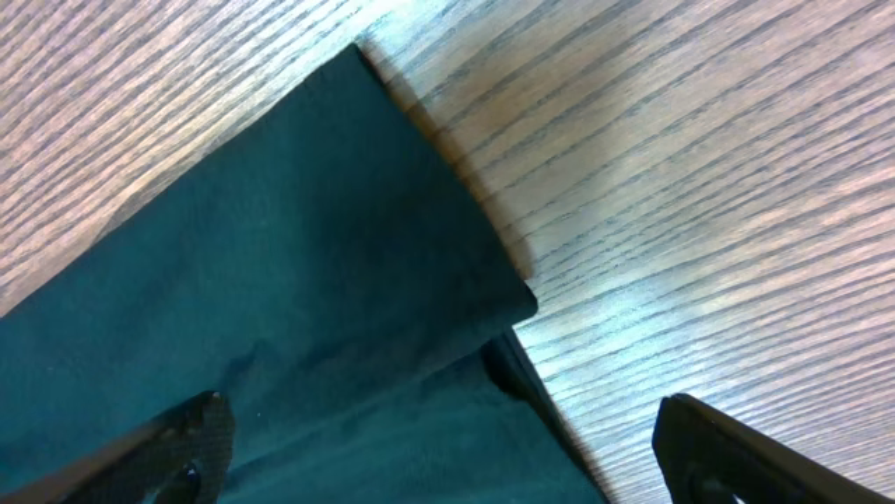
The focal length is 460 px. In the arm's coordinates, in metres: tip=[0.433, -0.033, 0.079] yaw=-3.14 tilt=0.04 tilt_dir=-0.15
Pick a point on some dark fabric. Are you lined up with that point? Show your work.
Dark fabric: pixel (305, 287)
Going straight down, the gripper lands at: (452, 253)
Gap right in the image: about -0.057 m
Gap up in the image: about -0.016 m
Image right, in the arm's axes = (cos(yaw), sin(yaw)) = (cos(-3.14), sin(-3.14)) = (-1.000, -0.002)
Image up, in the arm's axes = (-sin(yaw), cos(yaw)) = (0.002, -1.000)
Move = gap right * image right + gap up * image up = -0.057 * (-1.000, -0.002) + (-0.016) * (0.002, -1.000) = (0.057, 0.016) m
New position = tip + move = (0.433, -0.033) + (0.057, 0.016) = (0.490, -0.017) m
Distance to move = sqrt(0.057^2 + 0.016^2) = 0.059 m
Lined up (within 0.02 m)? 0.059 >= 0.02, so no
